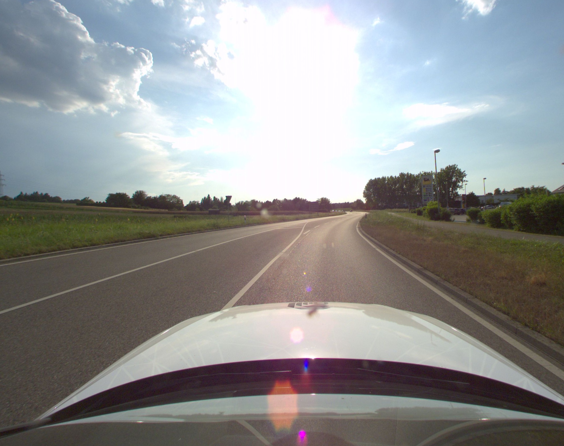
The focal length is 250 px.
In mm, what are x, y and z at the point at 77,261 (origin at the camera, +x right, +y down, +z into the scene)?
(-6085, 1116, 8126)

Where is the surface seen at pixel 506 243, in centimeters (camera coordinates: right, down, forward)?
(783, 73, 797)

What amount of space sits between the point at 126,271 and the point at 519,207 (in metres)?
17.5

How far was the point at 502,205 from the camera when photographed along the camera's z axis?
16.1 meters

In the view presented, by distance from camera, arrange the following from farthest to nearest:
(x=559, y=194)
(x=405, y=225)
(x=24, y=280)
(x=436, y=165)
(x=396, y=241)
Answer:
(x=436, y=165) > (x=405, y=225) > (x=559, y=194) > (x=396, y=241) > (x=24, y=280)

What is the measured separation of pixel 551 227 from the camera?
35.0ft

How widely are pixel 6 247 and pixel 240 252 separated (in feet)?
23.2

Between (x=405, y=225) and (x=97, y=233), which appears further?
(x=405, y=225)

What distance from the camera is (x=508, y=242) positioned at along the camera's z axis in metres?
8.20

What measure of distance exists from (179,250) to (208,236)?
5462 mm

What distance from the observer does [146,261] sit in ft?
26.3

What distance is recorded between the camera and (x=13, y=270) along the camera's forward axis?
23.5 ft

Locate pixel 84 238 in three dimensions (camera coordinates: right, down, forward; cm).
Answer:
(-821, 62, 1130)

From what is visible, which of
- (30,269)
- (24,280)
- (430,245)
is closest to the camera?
(24,280)

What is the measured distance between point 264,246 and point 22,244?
7900 mm

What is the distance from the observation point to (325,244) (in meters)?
11.1

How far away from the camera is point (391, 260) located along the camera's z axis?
7.35 metres

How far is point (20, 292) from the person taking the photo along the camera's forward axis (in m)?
5.20

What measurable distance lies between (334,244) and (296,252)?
9.36 ft

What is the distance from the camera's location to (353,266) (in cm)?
654

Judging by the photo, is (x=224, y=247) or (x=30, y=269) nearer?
(x=30, y=269)

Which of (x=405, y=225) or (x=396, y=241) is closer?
(x=396, y=241)

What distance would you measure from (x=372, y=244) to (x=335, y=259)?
3.77 metres
